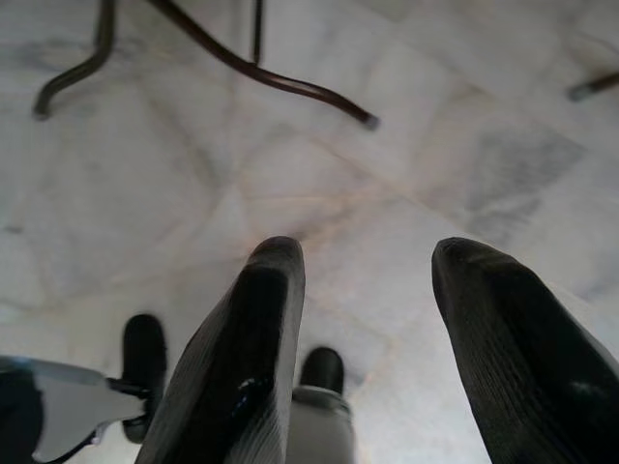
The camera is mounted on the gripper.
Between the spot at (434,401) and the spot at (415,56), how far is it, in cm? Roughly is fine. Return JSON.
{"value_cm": 68}
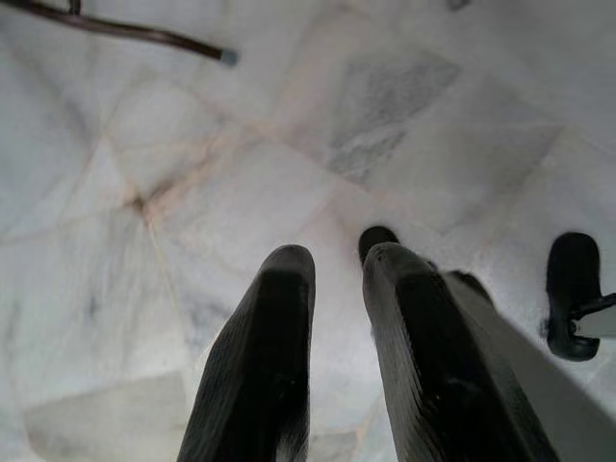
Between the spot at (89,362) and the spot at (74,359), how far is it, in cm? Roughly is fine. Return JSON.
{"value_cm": 3}
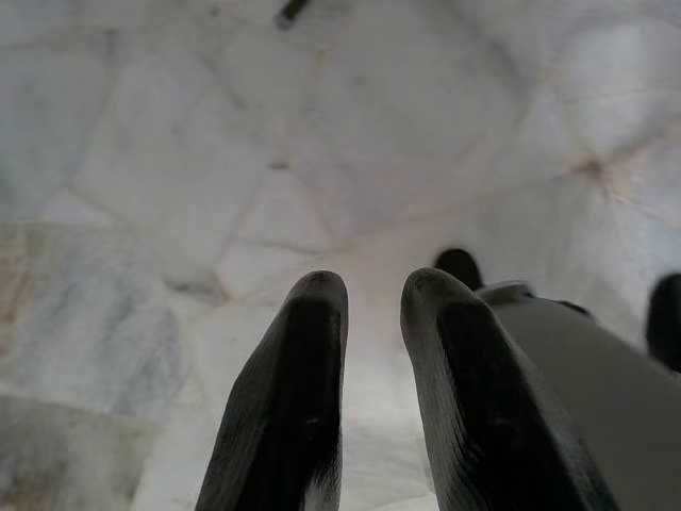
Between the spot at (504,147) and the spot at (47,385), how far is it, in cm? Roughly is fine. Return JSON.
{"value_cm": 93}
